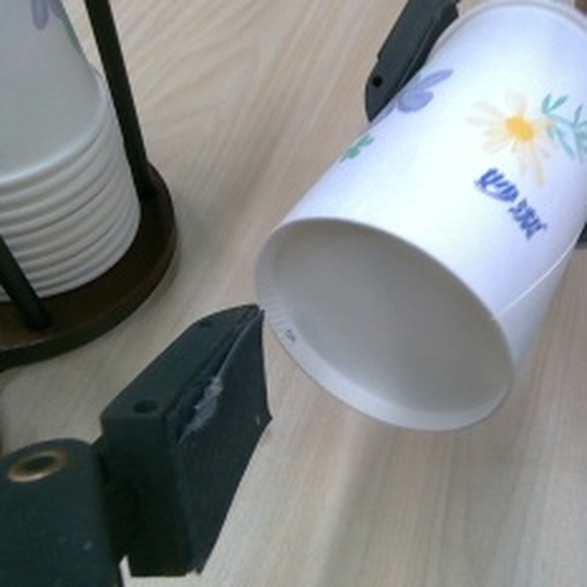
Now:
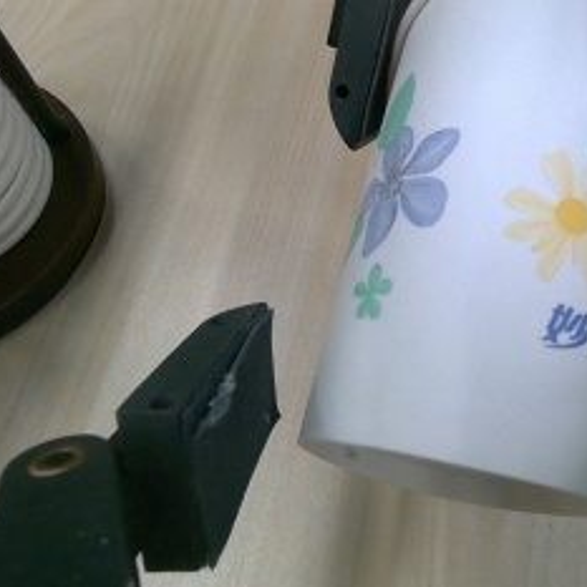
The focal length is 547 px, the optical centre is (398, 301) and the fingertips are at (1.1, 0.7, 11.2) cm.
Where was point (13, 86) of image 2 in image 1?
[129, 152]
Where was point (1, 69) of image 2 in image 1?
[125, 138]
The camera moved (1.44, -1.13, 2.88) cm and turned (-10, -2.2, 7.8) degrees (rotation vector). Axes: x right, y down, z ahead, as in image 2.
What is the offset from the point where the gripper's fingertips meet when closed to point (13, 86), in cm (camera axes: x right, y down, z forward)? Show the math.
In image 1: (129, 152)
Lens distortion: small
With the camera's turn undone = (129, 152) rotated by (10, 2.2, -7.8) degrees = (115, 87)
Disparity in x = 115 − 13 = 102 px
Pixels from centre = 115 − 398 = -283 px
Depth = (focal length × move right − pixels from centre × move ahead) / disparity = (547 × 1.44 − (-283) × 2.88) / 102 = (787.68 − (-815.04)) / 102 = 1602.72 / 102 = 15.7 cm
Right of the camera ≈ -11.2 cm
Down from the camera ≈ -6.2 cm
From the fingertips = (right, down, depth) − fingertips = (-11.2, -6.2, 15.7) − (1.1, 0.7, 11.2) = (-12.3, -6.9, 4.5) cm
Between the fingers? no
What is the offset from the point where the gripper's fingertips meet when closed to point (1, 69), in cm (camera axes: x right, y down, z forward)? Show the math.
In image 1: (125, 138)
Lens distortion: small
With the camera's turn undone = (125, 138) rotated by (10, 2.2, -7.8) degrees = (107, 72)
Disparity in x = 107 − 1 = 106 px
Pixels from centre = 107 − 398 = -291 px
Depth = (focal length × move right − pixels from centre × move ahead) / disparity = (547 × 1.44 − (-291) × 2.88) / 106 = (787.68 − (-838.08)) / 106 = 1625.76 / 106 = 15.3 cm
Right of the camera = (x − centre x) × depth / focal length = (1 − 398) × 15.3 / 547 = -11.1 cm
Down from the camera = (y − centre y) × depth / focal length = (69 − 301) × 15.3 / 547 = -6.5 cm
From the fingertips = (right, down, depth) − fingertips = (-11.1, -6.5, 15.3) − (1.1, 0.7, 11.2) = (-12.2, -7.2, 4.1) cm
Between the fingers? no
